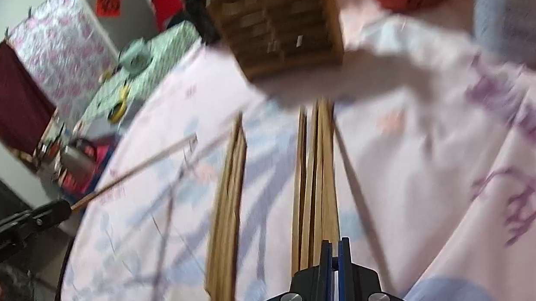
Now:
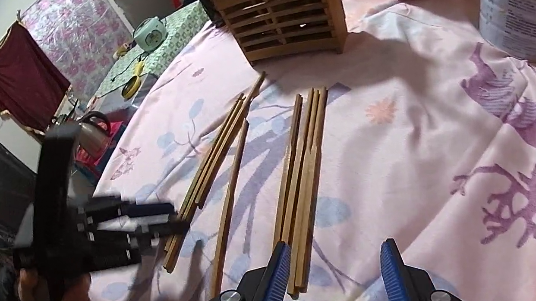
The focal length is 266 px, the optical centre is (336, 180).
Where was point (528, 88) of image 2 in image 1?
[529, 92]
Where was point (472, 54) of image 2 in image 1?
[472, 63]
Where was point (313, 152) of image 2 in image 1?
[326, 166]
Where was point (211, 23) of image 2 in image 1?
[201, 42]
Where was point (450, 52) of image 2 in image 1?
[450, 61]
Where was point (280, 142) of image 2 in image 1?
[287, 158]
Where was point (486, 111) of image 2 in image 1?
[493, 116]
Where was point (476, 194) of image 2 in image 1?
[495, 198]
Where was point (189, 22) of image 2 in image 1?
[174, 46]
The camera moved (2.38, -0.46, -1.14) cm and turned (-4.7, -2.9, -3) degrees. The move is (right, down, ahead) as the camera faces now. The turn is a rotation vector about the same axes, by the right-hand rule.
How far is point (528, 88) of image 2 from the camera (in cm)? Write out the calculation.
In image 1: (529, 92)
Lens distortion: too large to triangulate
Depth by eye ≈ 22.2 cm
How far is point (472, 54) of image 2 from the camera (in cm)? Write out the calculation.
In image 1: (472, 63)
Lens distortion: too large to triangulate
Depth by eye ≈ 26.3 cm
